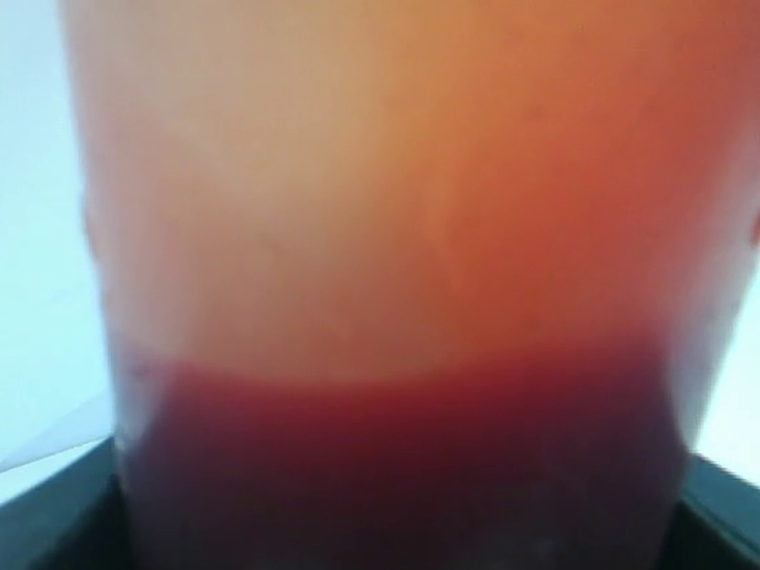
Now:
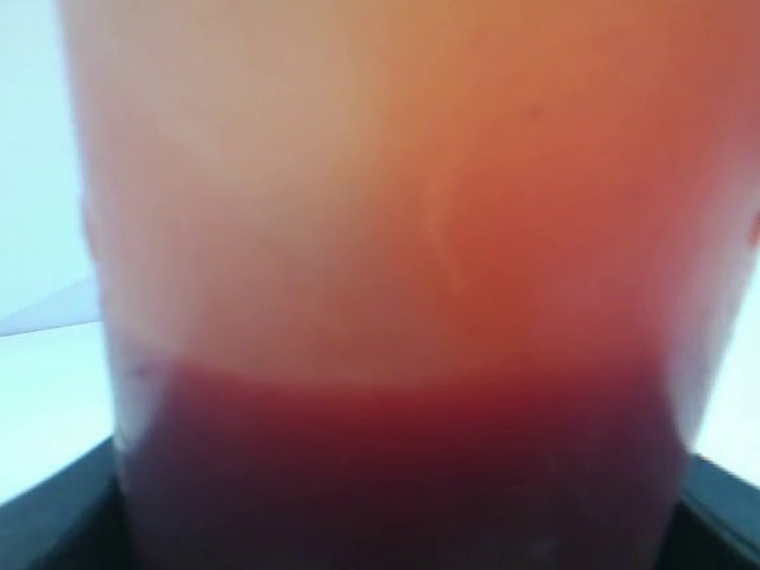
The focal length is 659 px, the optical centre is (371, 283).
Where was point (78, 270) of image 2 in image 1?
[69, 399]
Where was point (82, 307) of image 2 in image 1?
[77, 429]
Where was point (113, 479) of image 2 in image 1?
on the gripper
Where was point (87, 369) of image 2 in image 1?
hidden
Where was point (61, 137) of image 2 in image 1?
[41, 290]
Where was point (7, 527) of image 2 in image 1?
on the gripper
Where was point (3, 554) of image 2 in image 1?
on the gripper
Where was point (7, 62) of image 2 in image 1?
out of view
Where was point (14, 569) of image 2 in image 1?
on the gripper
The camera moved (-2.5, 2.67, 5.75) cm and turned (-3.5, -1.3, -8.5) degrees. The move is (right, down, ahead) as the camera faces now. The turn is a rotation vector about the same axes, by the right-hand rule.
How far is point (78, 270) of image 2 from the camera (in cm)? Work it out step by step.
Same point in image 1: (69, 399)
Lens distortion: small
Corrected for the turn = (69, 399) rotated by (3.5, 1.3, 8.5) degrees = (78, 313)
Shift in y = 313 - 270 = 43 px
Pixels from centre = 313 - 283 = 30 px
Depth = (focal length · move down - pixels from centre · move ahead) / shift = (659 · 2.67 - 30 · 5.75) / 43 = (1759.53 - 172.5) / 43 = 1587.03 / 43 = 36.9 cm
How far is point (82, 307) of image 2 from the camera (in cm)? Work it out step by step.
Same point in image 1: (77, 429)
Lens distortion: small
Corrected for the turn = (77, 429) rotated by (3.5, 1.3, 8.5) degrees = (82, 343)
Shift in y = 343 - 307 = 36 px
Pixels from centre = 343 - 283 = 60 px
Depth = (focal length · move down - pixels from centre · move ahead) / shift = (659 · 2.67 - 60 · 5.75) / 36 = (1759.53 - 345) / 36 = 1414.53 / 36 = 39.3 cm
